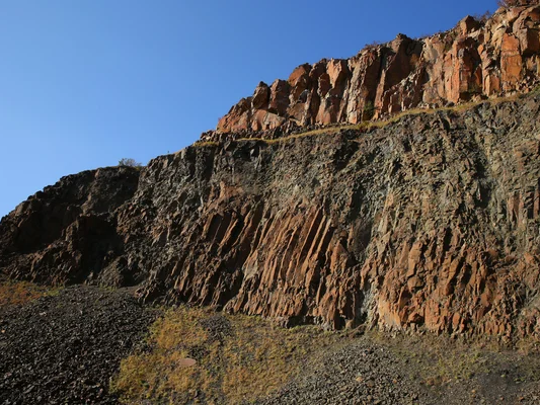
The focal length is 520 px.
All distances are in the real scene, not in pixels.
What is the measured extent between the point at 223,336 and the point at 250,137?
1919 centimetres

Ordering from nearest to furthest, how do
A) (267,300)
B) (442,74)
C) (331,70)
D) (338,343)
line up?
(338,343), (267,300), (442,74), (331,70)

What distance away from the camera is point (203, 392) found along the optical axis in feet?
80.9

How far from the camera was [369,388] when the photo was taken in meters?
21.4

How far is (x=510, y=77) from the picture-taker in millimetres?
32438

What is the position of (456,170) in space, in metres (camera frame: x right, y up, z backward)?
(10.44, 1.79, -28.80)

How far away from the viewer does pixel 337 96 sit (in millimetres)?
42319

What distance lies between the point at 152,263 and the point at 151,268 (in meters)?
0.42

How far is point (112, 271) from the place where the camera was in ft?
125

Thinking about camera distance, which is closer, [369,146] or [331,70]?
[369,146]

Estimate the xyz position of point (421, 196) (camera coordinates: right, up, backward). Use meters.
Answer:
(8.52, 0.31, -28.86)

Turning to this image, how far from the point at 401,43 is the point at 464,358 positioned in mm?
27886

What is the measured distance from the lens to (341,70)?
4315 cm

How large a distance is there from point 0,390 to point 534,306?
2462 cm

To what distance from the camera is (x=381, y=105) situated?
3877 cm

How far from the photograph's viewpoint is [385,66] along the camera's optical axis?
4091cm

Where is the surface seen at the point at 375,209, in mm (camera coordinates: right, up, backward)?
(6294, -392, -30790)

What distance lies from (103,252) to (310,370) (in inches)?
869

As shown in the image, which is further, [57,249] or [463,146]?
[57,249]

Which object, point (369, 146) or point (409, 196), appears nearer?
point (409, 196)

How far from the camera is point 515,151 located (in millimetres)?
27487

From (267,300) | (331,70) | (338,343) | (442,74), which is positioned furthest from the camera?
(331,70)

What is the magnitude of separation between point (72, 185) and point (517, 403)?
134ft
